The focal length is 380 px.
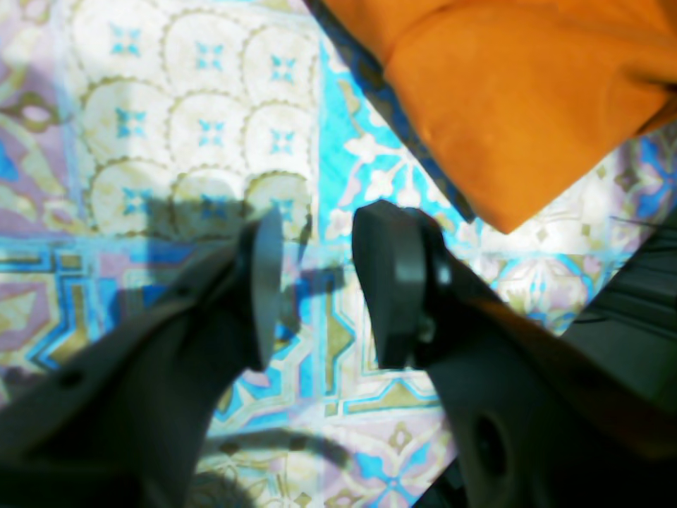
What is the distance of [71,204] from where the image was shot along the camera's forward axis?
5.58 inches

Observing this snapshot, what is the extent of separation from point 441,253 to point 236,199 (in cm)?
9.9

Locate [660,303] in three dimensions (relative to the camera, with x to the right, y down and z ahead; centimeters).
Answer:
(21.7, 3.4, 25.5)

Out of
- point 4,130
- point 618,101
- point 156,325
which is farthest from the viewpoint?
point 618,101

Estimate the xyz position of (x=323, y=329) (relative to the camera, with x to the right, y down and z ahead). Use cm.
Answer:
(-0.7, 3.6, 18.4)

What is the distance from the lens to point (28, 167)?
13.5 centimetres

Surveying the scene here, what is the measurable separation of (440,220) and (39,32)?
6.89 inches

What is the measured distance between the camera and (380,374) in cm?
19.8

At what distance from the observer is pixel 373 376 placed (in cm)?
19.7

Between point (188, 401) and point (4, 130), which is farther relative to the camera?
point (4, 130)

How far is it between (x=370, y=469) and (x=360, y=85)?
7.69 inches

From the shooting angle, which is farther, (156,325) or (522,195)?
(522,195)

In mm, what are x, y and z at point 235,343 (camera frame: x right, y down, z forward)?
(-26, 23, 98)

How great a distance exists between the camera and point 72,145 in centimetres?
13.8

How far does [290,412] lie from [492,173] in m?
0.14

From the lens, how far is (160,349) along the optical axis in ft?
0.23

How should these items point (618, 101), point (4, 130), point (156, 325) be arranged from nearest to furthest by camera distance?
point (156, 325) → point (4, 130) → point (618, 101)

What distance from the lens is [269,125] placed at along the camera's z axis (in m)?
0.16

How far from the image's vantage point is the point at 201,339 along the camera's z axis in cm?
8.3

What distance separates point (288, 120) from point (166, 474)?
0.13 meters

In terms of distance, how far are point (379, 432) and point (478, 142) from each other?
153 millimetres

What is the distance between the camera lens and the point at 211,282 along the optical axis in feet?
0.29

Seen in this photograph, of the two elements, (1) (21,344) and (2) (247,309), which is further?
(1) (21,344)
